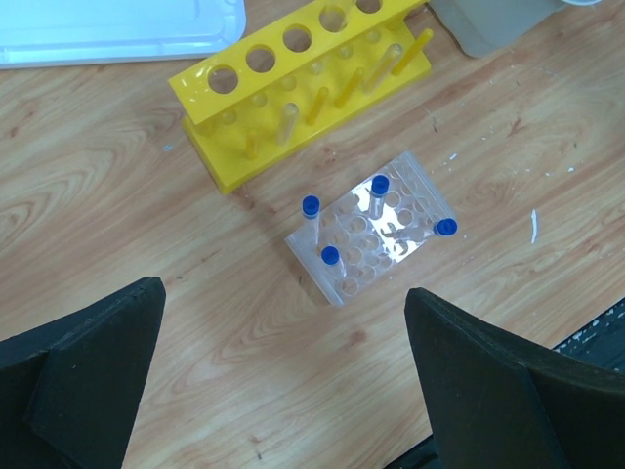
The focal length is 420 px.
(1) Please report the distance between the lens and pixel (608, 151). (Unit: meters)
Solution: 0.451m
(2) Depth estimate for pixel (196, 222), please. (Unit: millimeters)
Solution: 378mm
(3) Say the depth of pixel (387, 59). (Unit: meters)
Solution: 0.337m
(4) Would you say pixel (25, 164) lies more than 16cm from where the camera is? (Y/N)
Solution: Y
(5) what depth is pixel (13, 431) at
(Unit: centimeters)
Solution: 6.6cm
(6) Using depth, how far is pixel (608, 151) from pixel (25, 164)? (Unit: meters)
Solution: 0.567m
